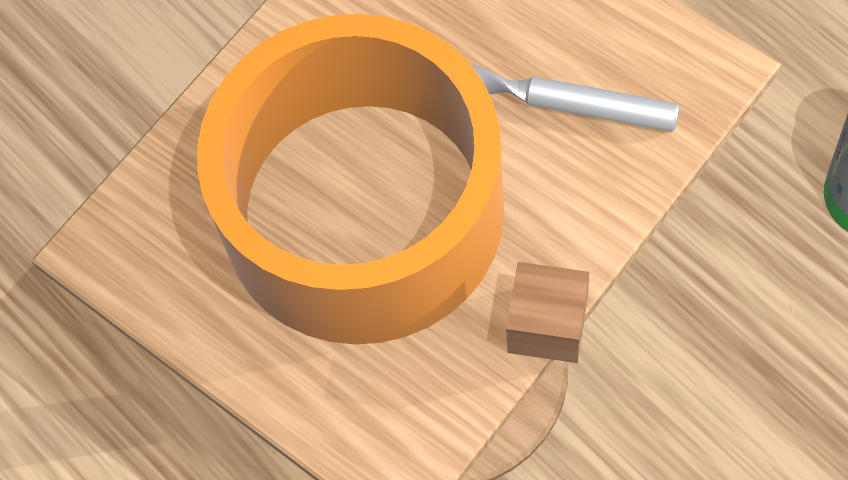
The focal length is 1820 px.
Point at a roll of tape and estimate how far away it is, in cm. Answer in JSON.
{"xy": [317, 87], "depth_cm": 58.9}
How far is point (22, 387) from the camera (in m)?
0.807
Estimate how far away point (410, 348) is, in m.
0.573
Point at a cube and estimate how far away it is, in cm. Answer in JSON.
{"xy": [547, 312], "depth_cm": 55.1}
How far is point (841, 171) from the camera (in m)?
0.778
